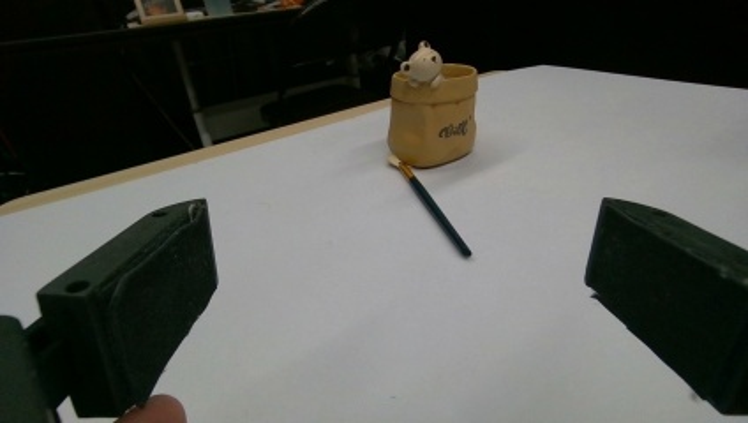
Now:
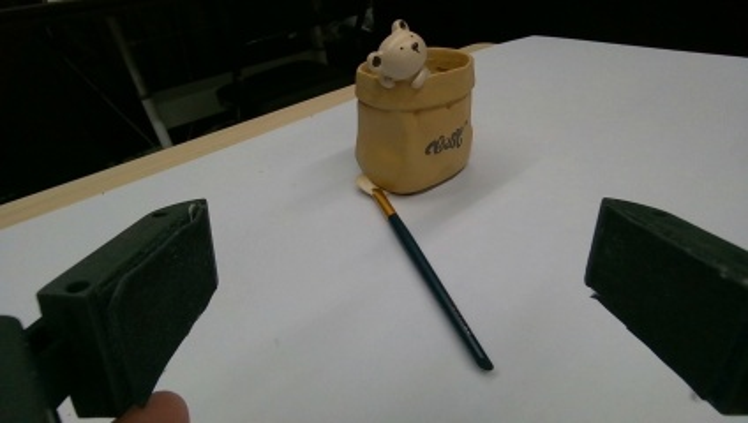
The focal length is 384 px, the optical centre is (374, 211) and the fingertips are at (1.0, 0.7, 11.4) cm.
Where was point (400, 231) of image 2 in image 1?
[418, 187]
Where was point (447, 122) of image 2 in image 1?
[455, 115]
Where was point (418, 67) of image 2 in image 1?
[436, 73]
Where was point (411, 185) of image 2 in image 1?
[428, 160]
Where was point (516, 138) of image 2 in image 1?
[512, 136]
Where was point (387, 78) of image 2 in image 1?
[413, 80]
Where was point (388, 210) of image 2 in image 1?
[409, 174]
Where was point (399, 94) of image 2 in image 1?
[421, 91]
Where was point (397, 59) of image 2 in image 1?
[421, 66]
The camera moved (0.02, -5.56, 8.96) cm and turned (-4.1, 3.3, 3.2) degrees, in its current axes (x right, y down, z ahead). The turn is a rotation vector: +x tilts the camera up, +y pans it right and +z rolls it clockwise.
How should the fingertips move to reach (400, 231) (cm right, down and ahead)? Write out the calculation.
Match in image 1: (418, 187)
Lens distortion: small
Corrected for the turn = (418, 187) rotated by (4.1, -3.3, -3.2) degrees = (394, 158)
Parallax in y = 158 - 231 = -73 px
Pixels from centre = 158 - 211 = -53 px
Depth = (focal length · move down - pixels from centre · move ahead) / parallax = (384 · (-5.56) - (-53) · 8.96) / (-73) = (-2135.04 - (-474.88)) / (-73) = -1660.16 / (-73) = 22.7 cm
Right of the camera = (x - centre x) · depth / focal length = (400 - 374) · 22.7 / 384 = 1.5 cm
Down from the camera = (y - centre y) · depth / focal length = (231 - 211) · 22.7 / 384 = 1.2 cm
Offset = (right, down, depth) - fingertips = (1.5, 1.2, 22.7) - (1.0, 0.7, 11.4) = (0.5, 0.5, 11.3) cm
Between the fingers? no
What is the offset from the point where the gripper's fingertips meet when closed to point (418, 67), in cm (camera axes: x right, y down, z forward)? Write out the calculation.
Match in image 1: (436, 73)
Lens distortion: small
Corrected for the turn = (436, 73) rotated by (4.1, -3.3, -3.2) degrees = (406, 39)
Parallax in y = 39 - 67 = -28 px
Pixels from centre = 39 - 211 = -172 px
Depth = (focal length · move down - pixels from centre · move ahead) / parallax = (384 · (-5.56) - (-172) · 8.96) / (-28) = (-2135.04 - (-1541.12)) / (-28) = -593.92 / (-28) = 21.2 cm
Right of the camera = (x - centre x) · depth / focal length = (418 - 374) · 21.2 / 384 = 2.4 cm
Down from the camera = (y - centre y) · depth / focal length = (67 - 211) · 21.2 / 384 = -7.9 cm
Offset = (right, down, depth) - fingertips = (2.4, -7.9, 21.2) - (1.0, 0.7, 11.4) = (1.4, -8.6, 9.8) cm
Between the fingers? no
